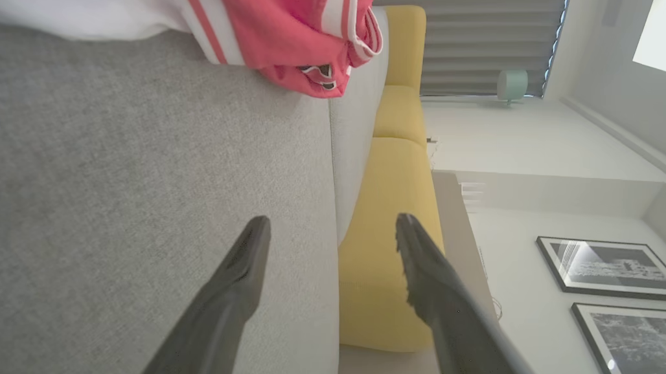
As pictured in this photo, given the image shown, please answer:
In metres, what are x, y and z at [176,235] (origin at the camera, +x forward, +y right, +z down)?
(0.156, -0.078, 0.024)

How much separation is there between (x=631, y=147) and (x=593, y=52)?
4.488ft

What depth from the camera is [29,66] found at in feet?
0.30

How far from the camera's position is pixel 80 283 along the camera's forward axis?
116 mm

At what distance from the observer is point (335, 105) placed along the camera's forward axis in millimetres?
668

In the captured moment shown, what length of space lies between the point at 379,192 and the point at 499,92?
8.502 ft

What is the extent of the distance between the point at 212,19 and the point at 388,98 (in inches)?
94.84

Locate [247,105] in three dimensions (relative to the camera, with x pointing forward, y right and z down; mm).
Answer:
(204, -54, -52)

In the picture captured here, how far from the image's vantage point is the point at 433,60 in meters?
3.58

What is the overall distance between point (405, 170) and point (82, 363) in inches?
55.09

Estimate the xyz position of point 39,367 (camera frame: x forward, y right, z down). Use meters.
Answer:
(0.108, -0.108, 0.067)

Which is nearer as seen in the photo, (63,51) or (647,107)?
(63,51)

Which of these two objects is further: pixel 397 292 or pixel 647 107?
pixel 647 107

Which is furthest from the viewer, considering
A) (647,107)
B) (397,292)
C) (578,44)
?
(578,44)

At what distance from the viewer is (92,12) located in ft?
0.31

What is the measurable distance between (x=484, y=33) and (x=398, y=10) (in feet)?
4.29

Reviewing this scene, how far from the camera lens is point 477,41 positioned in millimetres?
3415

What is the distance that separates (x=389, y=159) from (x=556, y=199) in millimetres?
1331

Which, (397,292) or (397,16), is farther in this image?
(397,16)

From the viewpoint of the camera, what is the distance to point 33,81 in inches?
3.68

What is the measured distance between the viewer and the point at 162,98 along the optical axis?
13.9 centimetres

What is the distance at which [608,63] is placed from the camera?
2.91 metres

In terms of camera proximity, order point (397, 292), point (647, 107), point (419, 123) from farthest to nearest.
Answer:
point (647, 107), point (419, 123), point (397, 292)
